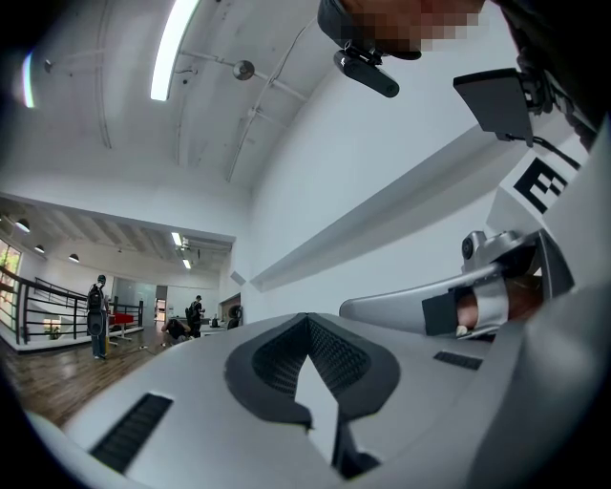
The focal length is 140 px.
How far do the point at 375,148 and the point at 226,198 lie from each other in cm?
226.6

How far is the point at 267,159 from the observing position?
1946 millimetres

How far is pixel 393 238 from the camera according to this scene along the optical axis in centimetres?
58.4

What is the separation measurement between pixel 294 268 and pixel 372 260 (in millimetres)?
717

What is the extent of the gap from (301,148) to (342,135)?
0.51m

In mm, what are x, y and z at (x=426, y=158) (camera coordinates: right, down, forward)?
(404, -291, 352)

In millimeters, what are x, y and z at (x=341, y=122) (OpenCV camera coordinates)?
(226, -766, 727)

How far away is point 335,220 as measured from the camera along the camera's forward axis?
67.5 centimetres

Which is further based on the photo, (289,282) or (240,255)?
(240,255)

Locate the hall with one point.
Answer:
(98,316)

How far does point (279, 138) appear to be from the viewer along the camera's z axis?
5.476 ft

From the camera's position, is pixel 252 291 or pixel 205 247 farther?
pixel 205 247

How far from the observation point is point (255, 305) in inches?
67.34

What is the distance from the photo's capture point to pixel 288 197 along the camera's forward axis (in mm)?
1144

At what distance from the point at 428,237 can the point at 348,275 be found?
43.2cm

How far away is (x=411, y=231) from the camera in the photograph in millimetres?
520

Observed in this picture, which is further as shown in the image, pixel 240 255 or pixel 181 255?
pixel 181 255

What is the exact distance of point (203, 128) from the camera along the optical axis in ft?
4.63
